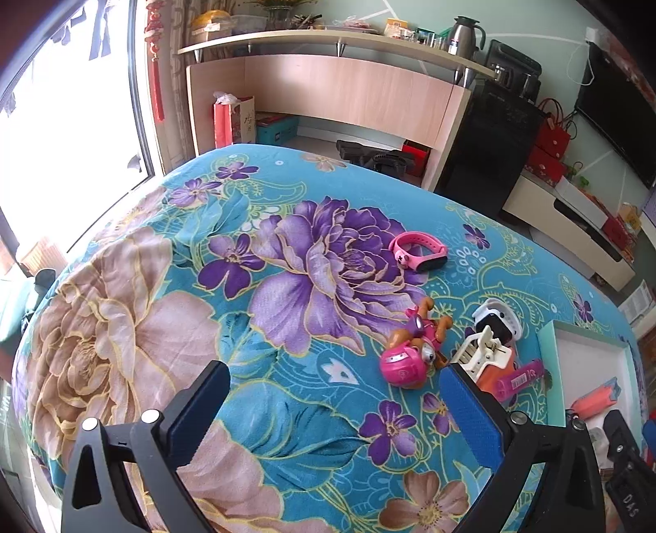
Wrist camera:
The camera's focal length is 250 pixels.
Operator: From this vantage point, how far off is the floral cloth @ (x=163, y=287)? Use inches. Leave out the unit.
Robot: 7.9
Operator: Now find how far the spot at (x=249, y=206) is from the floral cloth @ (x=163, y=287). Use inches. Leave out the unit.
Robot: 5.6
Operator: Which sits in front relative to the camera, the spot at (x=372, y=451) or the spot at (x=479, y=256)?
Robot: spot at (x=372, y=451)
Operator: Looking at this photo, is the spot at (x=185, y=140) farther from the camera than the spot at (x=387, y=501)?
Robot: yes
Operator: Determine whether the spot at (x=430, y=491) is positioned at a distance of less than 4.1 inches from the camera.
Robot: no
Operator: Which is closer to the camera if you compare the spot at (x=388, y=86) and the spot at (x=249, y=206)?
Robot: spot at (x=249, y=206)
